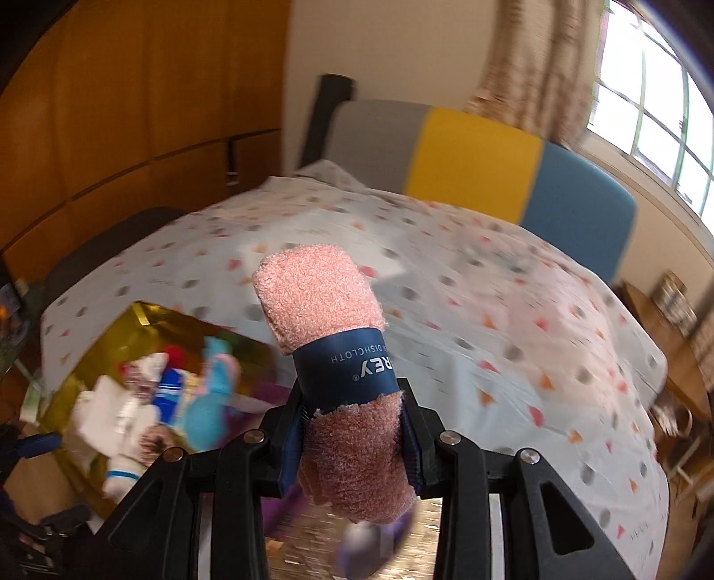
Operator: How far does the rolled pink dishcloth @ 318,298 lie from the point of view of this shot? In cm, please. Round it. Answer in JSON.
Robot: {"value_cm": 11}
Operator: Find the distance between the point at 372,447 and the camera. In cm, please. Round it. Answer in JSON.
Robot: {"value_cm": 9}
Operator: Would you say the point at 188,143 is behind the point at 244,300, depth-wise, from the camera's view? Answer in JSON.
Robot: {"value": true}
